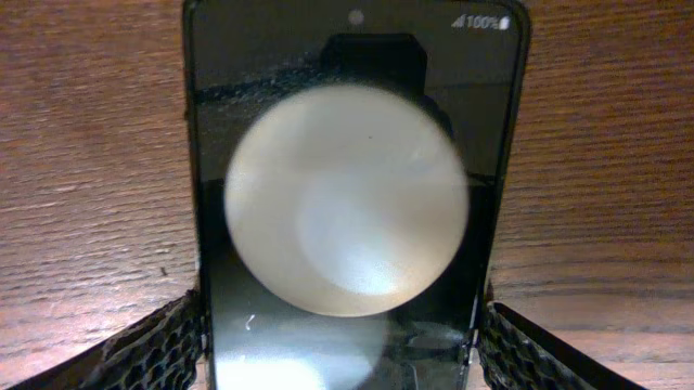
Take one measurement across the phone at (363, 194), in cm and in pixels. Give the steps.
Physical size: about 7.8 cm
Edge pixels: (194, 194), (501, 194)
Size in pixels = 501 - 194 = 307 px
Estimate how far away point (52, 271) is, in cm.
9.6
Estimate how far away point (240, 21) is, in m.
0.079
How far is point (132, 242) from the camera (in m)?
0.094
